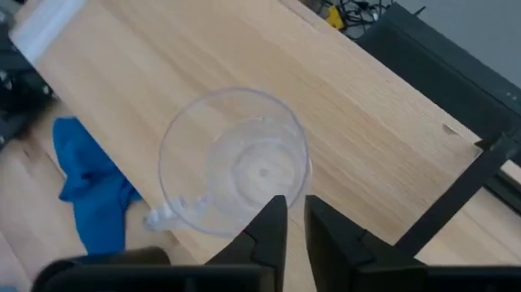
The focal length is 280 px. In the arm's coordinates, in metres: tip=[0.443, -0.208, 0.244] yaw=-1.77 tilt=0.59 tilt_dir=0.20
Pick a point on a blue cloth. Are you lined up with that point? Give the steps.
Blue cloth: pixel (99, 191)
Spot straight below the gripper: (323, 208)
Gap right in the picture ≈ -0.326 m
Gap up in the picture ≈ 0.024 m
Picture right, in the arm's axes = (cos(yaw), sin(yaw)) = (cos(-1.77), sin(-1.77)) = (-0.198, -0.980)
Picture up, in the arm's axes = (-sin(yaw), cos(yaw)) = (0.980, -0.198)
Move = gap right * picture right + gap up * picture up = -0.326 * (-0.198, -0.980) + 0.024 * (0.980, -0.198) = (0.088, 0.315) m
Target = tip + move = (0.443, -0.208) + (0.088, 0.315) = (0.531, 0.107) m
Distance to move = sqrt(0.088^2 + 0.315^2) = 0.327 m
Lined up (within 0.02 m)? 0.327 >= 0.02, so no
